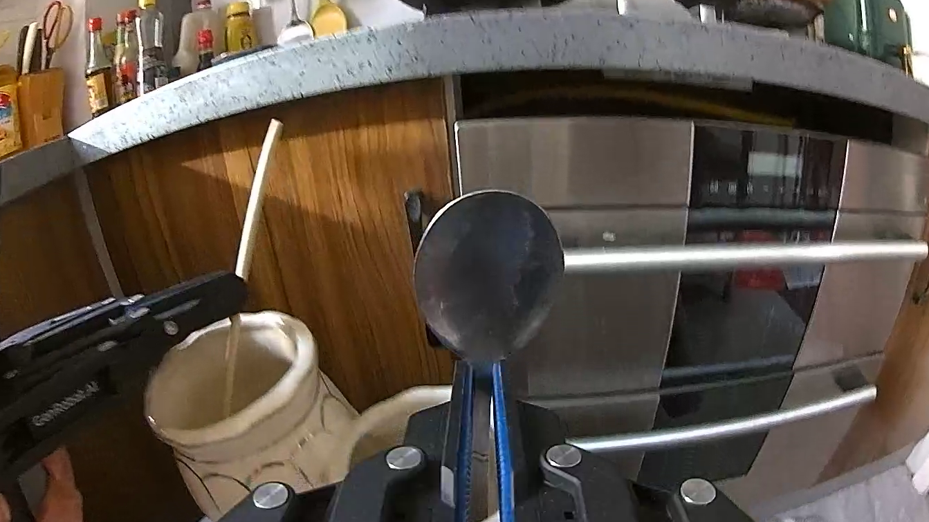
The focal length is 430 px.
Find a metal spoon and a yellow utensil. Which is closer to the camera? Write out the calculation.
Metal spoon: pixel (489, 260), depth ≈ 12.5 cm
Yellow utensil: pixel (328, 20), depth ≈ 73.8 cm
Comparison: 12.5 < 73.8
Closer to the camera: metal spoon
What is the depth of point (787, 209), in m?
0.332
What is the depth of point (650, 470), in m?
0.484
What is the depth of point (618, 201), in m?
0.344
